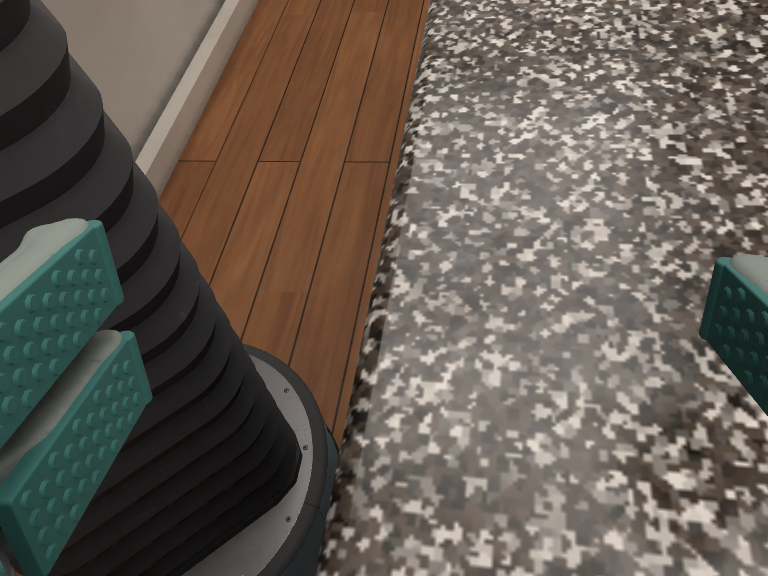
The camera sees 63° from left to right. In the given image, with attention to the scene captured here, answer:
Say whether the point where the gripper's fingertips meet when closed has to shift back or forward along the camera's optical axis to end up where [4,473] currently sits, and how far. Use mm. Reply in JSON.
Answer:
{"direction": "back", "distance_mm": 30}

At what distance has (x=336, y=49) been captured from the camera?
213.3 cm

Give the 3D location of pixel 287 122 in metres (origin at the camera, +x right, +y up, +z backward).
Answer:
(-0.295, 0.505, -1.923)

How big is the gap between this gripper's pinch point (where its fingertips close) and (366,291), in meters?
1.358

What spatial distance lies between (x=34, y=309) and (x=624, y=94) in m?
0.333

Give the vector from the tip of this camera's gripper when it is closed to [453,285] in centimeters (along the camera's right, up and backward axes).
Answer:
(2.5, 0.5, -15.3)

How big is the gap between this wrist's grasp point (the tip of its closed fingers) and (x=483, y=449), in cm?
12.3

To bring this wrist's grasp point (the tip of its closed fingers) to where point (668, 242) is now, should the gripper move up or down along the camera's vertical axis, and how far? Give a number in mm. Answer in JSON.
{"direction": "up", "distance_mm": 24}

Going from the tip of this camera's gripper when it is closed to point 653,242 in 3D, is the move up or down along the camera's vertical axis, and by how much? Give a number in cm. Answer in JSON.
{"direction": "up", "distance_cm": 2.4}

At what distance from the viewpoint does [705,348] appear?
0.822 feet

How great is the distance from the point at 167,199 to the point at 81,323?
177.1 cm

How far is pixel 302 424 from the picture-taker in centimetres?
103.1

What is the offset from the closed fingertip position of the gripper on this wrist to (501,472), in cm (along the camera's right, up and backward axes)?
(3.7, -6.4, -9.8)

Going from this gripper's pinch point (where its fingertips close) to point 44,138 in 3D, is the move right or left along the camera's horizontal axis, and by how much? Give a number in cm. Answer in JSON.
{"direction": "left", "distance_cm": 24.1}

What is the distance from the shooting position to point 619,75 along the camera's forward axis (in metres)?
0.361

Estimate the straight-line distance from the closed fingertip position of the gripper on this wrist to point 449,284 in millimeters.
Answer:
155

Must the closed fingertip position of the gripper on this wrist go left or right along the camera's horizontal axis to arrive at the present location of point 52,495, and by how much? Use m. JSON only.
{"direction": "left", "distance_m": 0.062}

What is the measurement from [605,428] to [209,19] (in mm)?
2322

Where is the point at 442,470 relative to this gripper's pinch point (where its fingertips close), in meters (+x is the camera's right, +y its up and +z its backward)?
(0.016, -0.064, -0.102)

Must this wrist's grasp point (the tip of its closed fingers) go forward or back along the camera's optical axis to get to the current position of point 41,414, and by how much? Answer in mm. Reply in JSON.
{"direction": "back", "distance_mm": 21}
